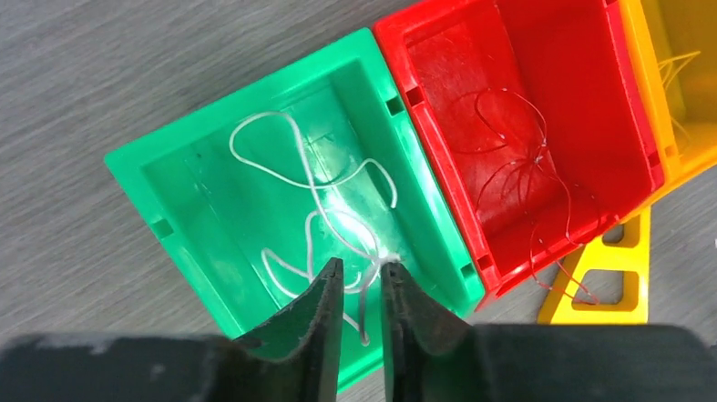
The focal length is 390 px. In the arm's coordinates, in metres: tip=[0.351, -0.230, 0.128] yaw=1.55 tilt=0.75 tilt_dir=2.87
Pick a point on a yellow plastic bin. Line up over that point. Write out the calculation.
Yellow plastic bin: at (691, 36)
Spot straight below the gripper: (329, 222)
Gap right in the image ≈ 0.254 m
Gap up in the image ≈ 0.127 m
Image right, in the arm's axes = (cos(yaw), sin(yaw)) = (cos(1.55), sin(1.55)) = (0.021, 1.000)
Image up, in the arm's axes = (-sin(yaw), cos(yaw)) = (-1.000, 0.021)
Move = gap right * image right + gap up * image up = 0.254 * (0.021, 1.000) + 0.127 * (-1.000, 0.021) = (-0.122, 0.257) m
New position = tip + move = (0.351, -0.230) + (-0.122, 0.257) = (0.229, 0.027) m
Distance to move = sqrt((-0.122)^2 + 0.257^2) = 0.284 m
Lined up before the move (within 0.02 m)? 0.284 >= 0.02, so no
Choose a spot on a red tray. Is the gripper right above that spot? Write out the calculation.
Red tray: at (466, 47)
Spot straight below the gripper: (329, 222)
Gap right in the image ≈ 0.091 m
Gap up in the image ≈ 0.113 m
Image right, in the arm's axes = (cos(yaw), sin(yaw)) = (cos(1.55), sin(1.55)) = (0.021, 1.000)
Image up, in the arm's axes = (-sin(yaw), cos(yaw)) = (-1.000, 0.021)
Move = gap right * image right + gap up * image up = 0.091 * (0.021, 1.000) + 0.113 * (-1.000, 0.021) = (-0.111, 0.093) m
New position = tip + move = (0.351, -0.230) + (-0.111, 0.093) = (0.240, -0.137) m
Distance to move = sqrt((-0.111)^2 + 0.093^2) = 0.145 m
Lined up (within 0.02 m)? 0.145 >= 0.02, so no
